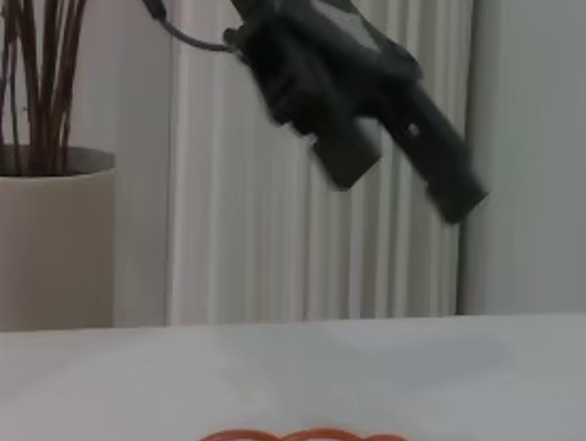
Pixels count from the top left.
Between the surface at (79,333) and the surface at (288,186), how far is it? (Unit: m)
1.121 m

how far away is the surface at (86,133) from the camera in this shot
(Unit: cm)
256.9 cm

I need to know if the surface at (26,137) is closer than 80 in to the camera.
no

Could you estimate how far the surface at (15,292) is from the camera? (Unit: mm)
2233 mm

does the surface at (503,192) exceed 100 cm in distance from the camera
yes

